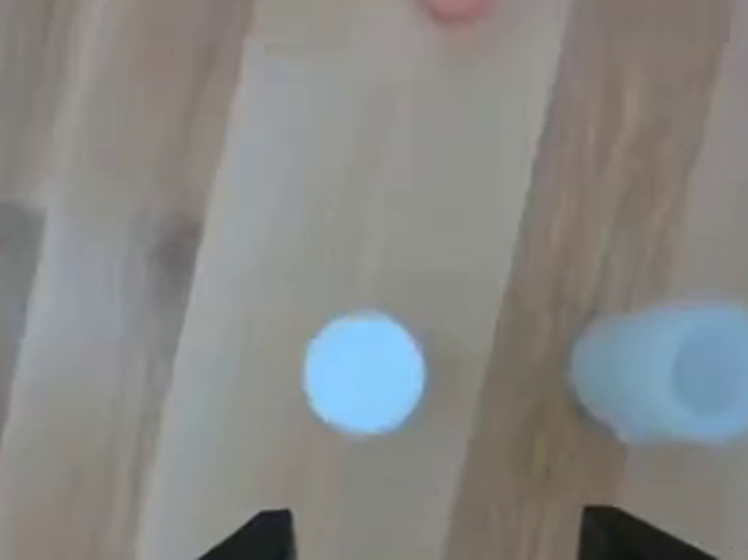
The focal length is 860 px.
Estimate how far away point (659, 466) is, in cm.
25.3
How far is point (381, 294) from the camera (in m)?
0.246
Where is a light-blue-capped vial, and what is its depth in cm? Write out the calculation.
Pixel: (363, 371)
Endpoints: (305, 373), (426, 373)
Size in the image = 426 − 305 = 121 px
True size ≈ 2.6 cm
Distance = focal length × true size ÷ size in the image = 860 × 2.6 ÷ 121 = 18.5 cm
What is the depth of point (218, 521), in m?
0.249
